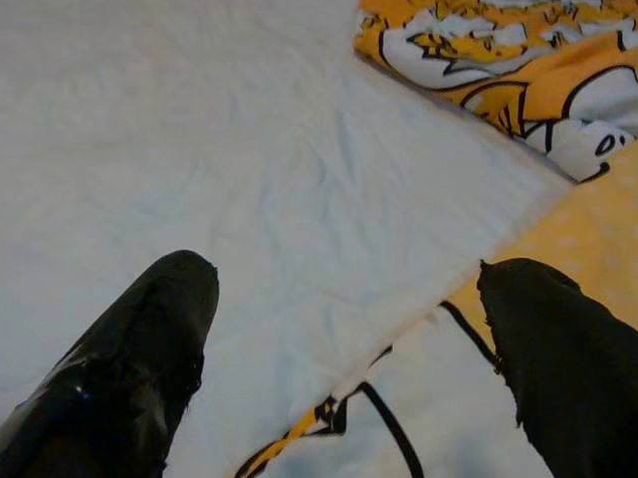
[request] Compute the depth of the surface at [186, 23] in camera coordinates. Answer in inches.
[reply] 24.5
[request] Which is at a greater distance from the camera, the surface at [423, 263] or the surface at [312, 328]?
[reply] surface at [423, 263]
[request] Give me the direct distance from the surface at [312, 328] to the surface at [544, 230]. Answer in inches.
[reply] 6.7
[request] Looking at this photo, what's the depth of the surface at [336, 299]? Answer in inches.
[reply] 10.6
